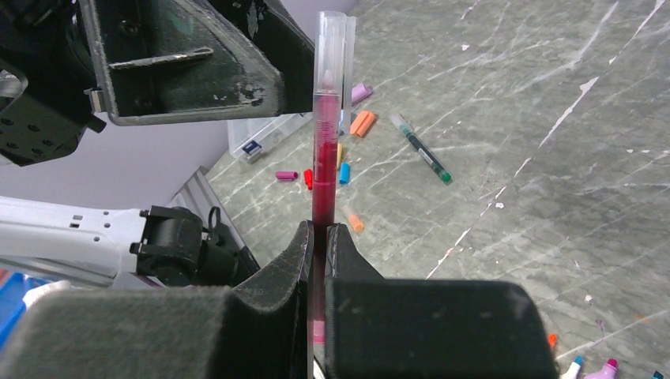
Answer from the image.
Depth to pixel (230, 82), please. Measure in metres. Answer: 0.125
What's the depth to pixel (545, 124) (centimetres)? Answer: 36.9
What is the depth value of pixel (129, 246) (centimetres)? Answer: 38.2
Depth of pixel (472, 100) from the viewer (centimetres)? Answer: 43.7
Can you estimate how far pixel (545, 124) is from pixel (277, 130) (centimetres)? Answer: 40.6
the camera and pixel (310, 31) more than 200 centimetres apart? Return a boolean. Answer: false
